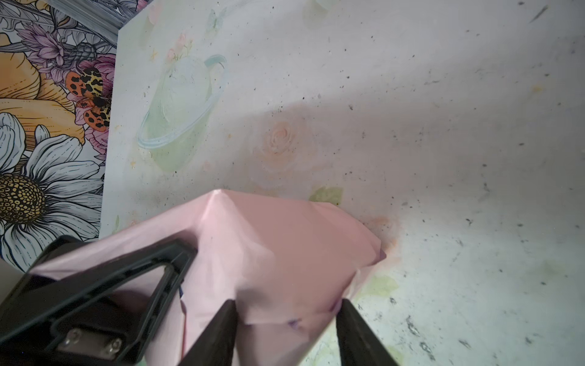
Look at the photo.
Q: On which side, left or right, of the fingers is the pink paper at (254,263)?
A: left
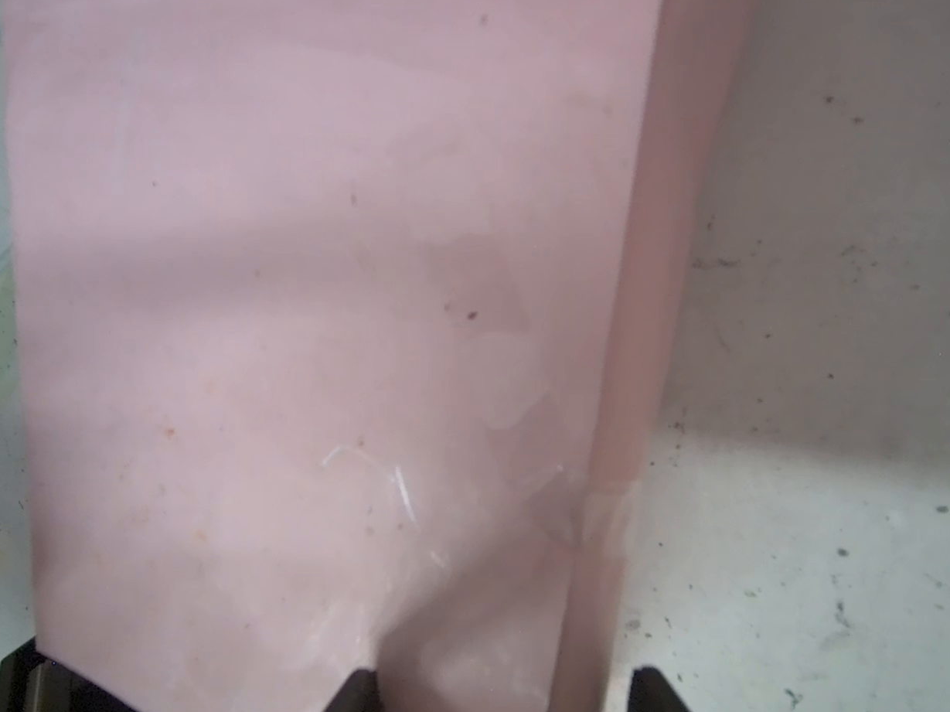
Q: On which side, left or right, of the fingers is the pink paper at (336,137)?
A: left
